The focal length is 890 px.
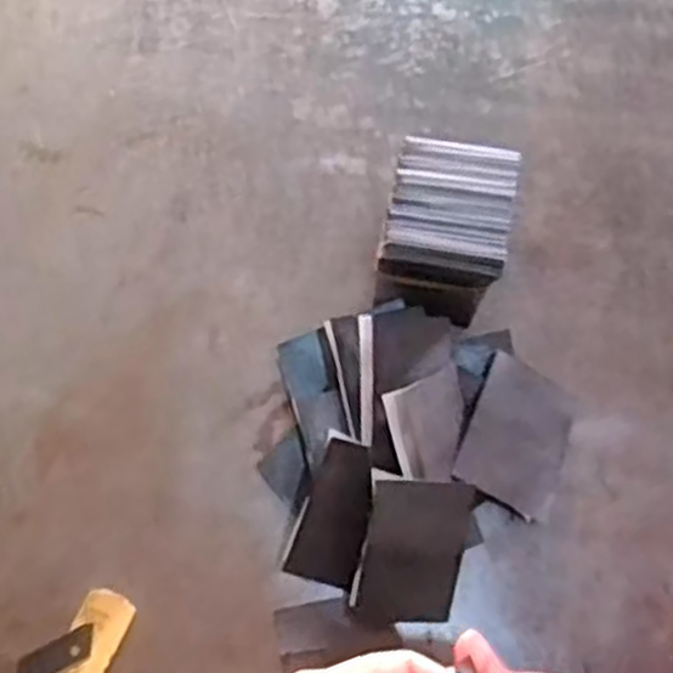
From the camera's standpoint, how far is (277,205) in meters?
0.57

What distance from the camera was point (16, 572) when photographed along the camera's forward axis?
0.49 metres

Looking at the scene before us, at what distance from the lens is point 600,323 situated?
1.864 ft

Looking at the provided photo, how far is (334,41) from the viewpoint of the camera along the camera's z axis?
0.61 meters

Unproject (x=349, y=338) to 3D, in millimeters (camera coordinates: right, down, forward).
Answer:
(7, 1, 509)

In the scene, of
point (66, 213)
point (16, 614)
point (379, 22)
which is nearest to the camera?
point (16, 614)

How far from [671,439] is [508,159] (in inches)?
7.86

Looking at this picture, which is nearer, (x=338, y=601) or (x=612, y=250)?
(x=338, y=601)

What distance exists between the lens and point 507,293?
56.8cm

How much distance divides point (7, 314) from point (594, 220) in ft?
1.24

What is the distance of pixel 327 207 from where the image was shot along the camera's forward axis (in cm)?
57.2

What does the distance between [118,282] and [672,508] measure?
35.9cm

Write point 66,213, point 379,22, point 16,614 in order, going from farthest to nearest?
point 379,22 > point 66,213 > point 16,614

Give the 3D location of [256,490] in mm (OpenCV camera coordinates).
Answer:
(-46, 89, 518)

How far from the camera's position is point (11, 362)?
0.52m

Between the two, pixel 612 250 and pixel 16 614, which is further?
pixel 612 250

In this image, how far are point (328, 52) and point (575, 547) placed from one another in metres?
0.36

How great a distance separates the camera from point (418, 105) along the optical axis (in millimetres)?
602

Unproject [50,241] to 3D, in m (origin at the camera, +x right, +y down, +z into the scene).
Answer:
(-0.179, -0.060, 0.549)

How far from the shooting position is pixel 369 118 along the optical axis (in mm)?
595

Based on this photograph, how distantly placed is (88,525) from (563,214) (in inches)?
13.95

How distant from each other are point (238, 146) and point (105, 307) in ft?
0.46

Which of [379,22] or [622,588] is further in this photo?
[379,22]
